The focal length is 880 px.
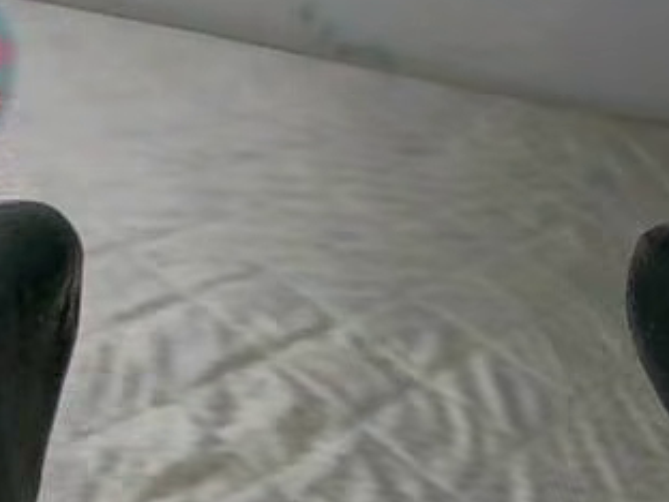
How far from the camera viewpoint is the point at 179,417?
654 mm

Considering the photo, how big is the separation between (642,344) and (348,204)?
2.982 feet

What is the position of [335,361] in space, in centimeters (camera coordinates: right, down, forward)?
(0.1, 9.4, 75.4)

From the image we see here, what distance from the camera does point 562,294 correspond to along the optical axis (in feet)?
3.12

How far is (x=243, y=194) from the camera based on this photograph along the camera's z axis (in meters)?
0.97

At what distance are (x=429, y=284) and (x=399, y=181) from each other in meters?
0.23

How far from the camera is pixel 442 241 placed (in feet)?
3.25

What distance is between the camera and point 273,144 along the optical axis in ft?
3.61

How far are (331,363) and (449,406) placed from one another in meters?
0.10

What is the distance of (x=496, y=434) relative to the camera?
0.73 metres

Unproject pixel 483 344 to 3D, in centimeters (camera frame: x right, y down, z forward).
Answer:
(14.1, 8.8, 83.3)

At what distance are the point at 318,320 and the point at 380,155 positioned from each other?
40.5cm

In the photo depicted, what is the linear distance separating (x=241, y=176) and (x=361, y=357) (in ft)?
1.06

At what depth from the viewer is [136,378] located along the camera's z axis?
26.59 inches

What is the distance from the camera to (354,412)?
2.309 feet

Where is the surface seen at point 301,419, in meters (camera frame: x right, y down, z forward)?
(-0.026, 0.130, 0.683)

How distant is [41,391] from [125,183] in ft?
2.83

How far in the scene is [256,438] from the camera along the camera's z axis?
65.4 cm
